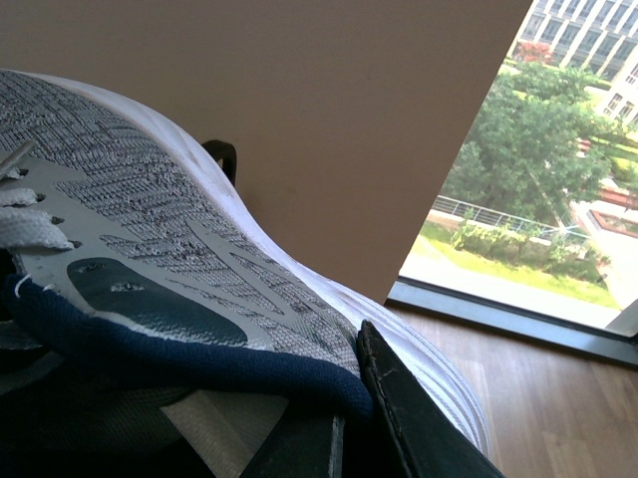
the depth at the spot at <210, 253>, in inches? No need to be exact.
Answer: 4
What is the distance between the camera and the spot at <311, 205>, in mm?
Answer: 524
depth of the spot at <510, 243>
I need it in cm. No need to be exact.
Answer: 123
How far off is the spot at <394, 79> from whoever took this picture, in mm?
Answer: 415
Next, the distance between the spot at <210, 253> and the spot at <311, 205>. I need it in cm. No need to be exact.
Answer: 42
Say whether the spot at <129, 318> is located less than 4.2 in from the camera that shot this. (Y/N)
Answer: Y
